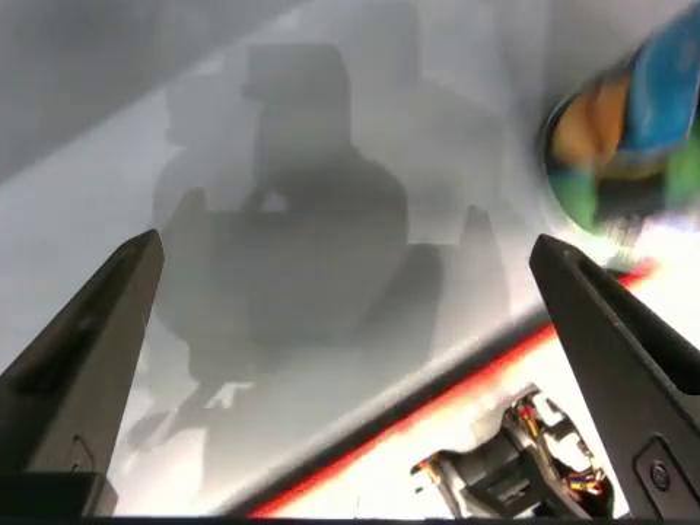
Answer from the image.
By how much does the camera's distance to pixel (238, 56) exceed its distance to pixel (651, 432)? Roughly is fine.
Pixel (238, 56) is farther by 9 cm.

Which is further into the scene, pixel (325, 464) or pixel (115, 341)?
I'd go with pixel (325, 464).

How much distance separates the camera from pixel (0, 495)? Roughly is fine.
That's 6 cm.

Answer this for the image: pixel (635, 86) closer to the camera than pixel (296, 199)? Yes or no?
yes

